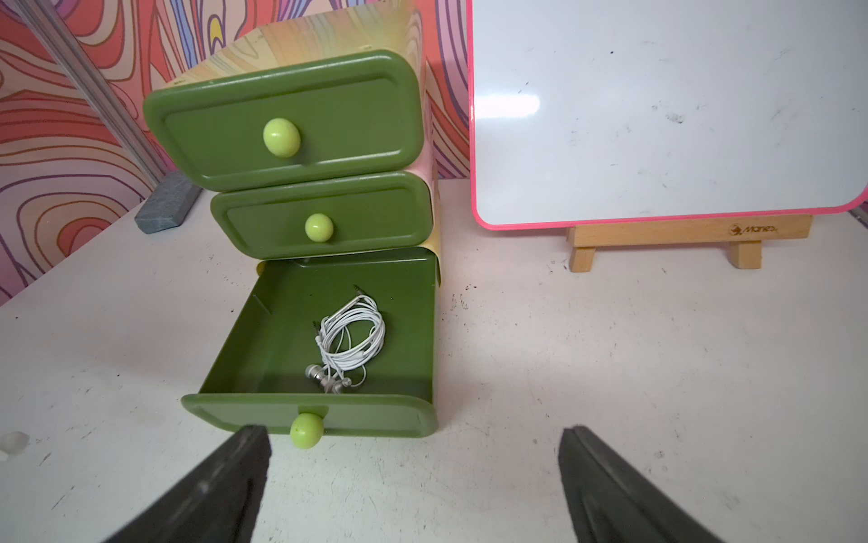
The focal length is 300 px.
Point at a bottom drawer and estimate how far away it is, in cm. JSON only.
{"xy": [282, 328], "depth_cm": 34.7}
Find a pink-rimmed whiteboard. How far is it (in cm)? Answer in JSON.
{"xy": [658, 117], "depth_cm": 28.3}
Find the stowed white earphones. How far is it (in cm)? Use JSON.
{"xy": [352, 336], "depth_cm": 32.7}
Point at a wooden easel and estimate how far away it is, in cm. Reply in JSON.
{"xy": [681, 232], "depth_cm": 30.2}
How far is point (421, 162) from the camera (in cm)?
25.8
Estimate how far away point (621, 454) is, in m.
0.223
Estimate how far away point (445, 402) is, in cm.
26.8
